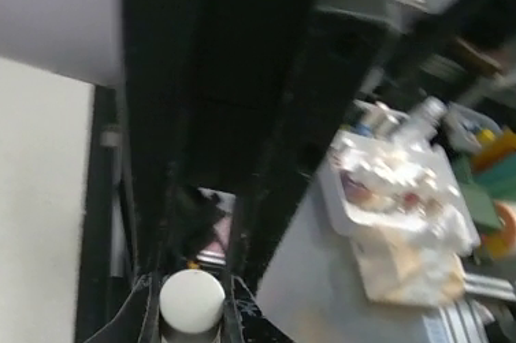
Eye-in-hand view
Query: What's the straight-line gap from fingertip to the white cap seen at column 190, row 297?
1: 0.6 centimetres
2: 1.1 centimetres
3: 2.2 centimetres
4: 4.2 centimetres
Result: 3
